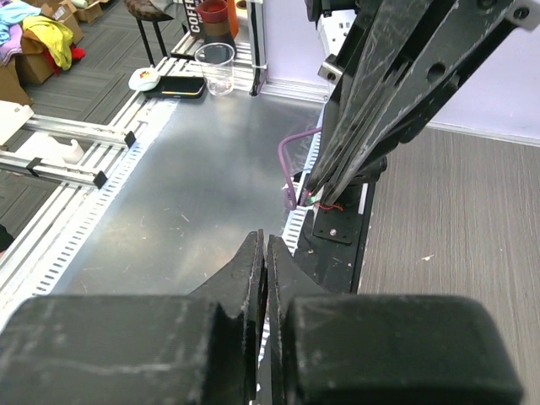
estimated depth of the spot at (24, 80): 217 cm
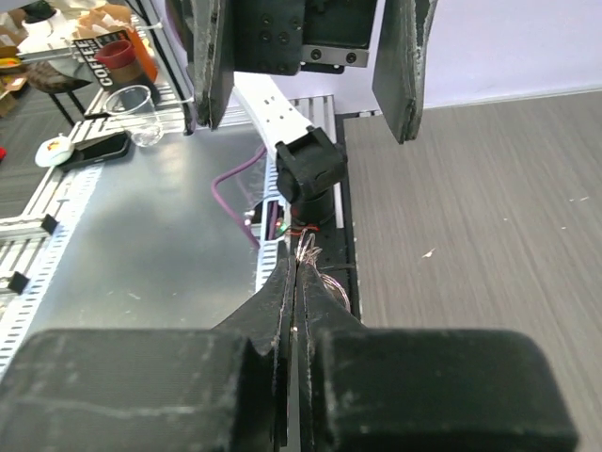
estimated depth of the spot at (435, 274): 48 cm
